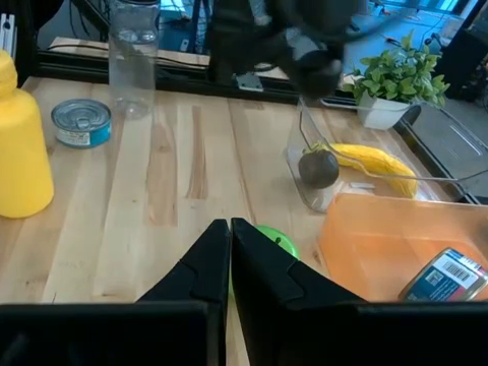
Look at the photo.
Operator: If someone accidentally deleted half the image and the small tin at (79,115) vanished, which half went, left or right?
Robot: left
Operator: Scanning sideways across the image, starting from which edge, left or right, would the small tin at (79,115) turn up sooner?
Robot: left
